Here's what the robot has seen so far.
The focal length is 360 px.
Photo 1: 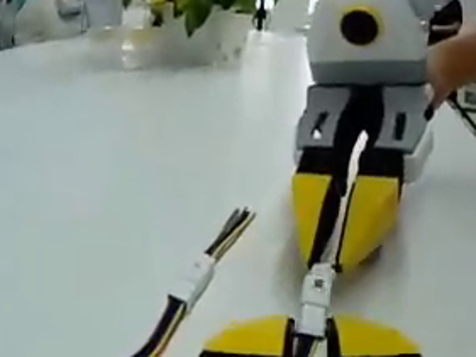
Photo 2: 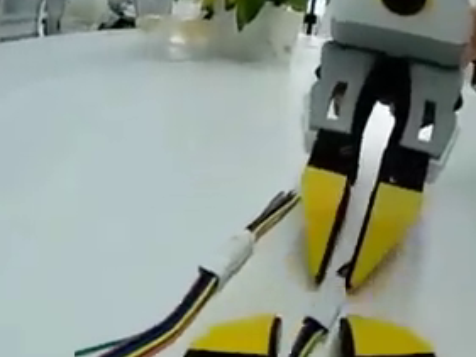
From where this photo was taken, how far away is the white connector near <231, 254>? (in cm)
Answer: 15.5 cm.
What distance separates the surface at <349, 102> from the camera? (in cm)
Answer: 17.3 cm.
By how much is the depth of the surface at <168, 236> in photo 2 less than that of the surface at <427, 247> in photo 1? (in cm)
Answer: 3.1 cm.
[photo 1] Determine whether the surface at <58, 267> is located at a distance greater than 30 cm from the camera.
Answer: Nope.
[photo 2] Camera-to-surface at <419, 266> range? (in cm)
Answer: 16.3 cm.
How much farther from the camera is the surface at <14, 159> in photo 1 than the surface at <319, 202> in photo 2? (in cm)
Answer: 12.4 cm.
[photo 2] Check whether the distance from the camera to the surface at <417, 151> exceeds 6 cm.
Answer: Yep.
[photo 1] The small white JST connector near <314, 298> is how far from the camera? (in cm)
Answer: 13.5 cm.
